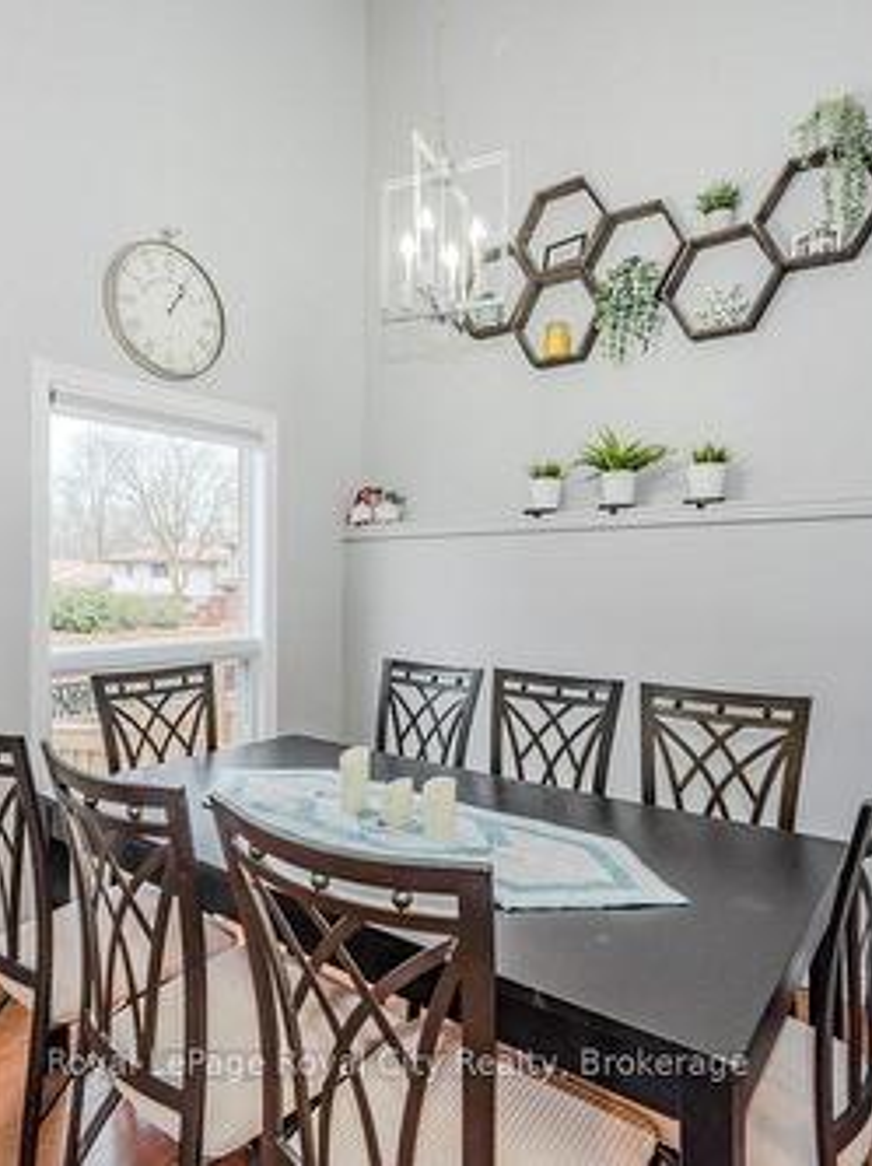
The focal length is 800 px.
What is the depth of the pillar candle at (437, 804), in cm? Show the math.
Edges: (440, 775), (440, 840)
Actual size ≈ 13.5 cm
Size in pixels = 840 − 775 = 65 px
Depth = focal length × actual size / size in pixels = 800 × 13.5 / 65 = 166.2 cm
